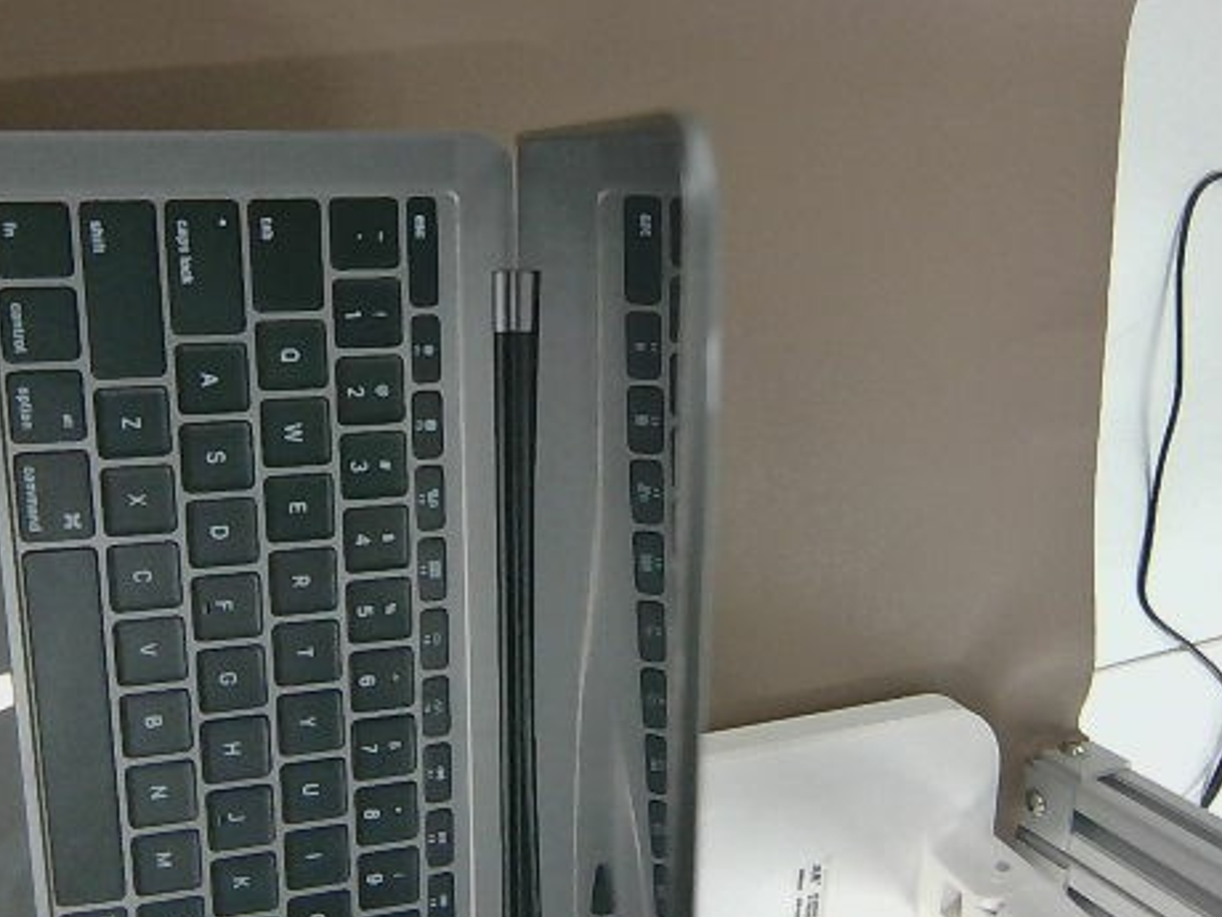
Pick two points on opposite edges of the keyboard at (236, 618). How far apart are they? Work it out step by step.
Physical span ≈ 11.1 cm
Opposite edges: (26, 622), (456, 615)
Apparent span = √((456 - 26)² + (622 - 615)²) = 430 px
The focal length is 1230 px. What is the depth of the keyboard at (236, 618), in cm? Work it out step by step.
Distance from the camera = focal length × physical span / apparent span = 1230 × 11.1 / 430 = 31.8 cm
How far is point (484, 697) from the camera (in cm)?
35.5
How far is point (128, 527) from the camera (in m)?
0.307
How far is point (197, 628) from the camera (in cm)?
31.8
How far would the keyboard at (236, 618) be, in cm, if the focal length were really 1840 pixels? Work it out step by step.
Distance from the camera = focal length × physical span / apparent span = 1840 × 11.1 / 430 = 47.5 cm
